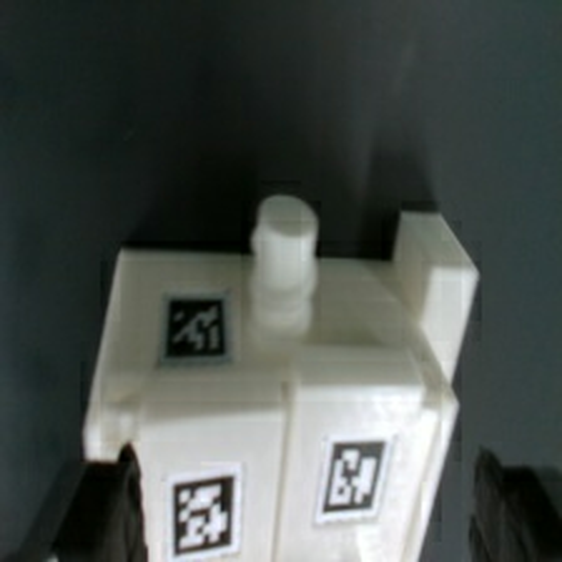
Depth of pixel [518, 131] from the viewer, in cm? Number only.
18.2
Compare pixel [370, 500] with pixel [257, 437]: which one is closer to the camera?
pixel [257, 437]
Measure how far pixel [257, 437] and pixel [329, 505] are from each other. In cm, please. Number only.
3.6
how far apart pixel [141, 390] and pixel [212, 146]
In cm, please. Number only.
6.1
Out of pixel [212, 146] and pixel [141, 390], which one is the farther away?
pixel [212, 146]
